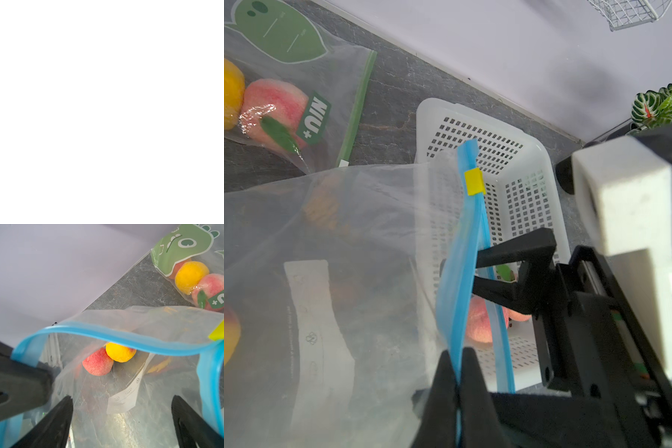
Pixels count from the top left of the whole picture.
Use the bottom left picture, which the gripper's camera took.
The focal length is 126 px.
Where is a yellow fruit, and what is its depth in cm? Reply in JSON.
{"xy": [120, 352], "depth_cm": 27.4}
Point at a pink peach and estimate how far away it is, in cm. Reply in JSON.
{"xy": [98, 362], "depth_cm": 29.8}
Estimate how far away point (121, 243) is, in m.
0.480
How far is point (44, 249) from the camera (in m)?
0.401
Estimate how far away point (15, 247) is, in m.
0.373
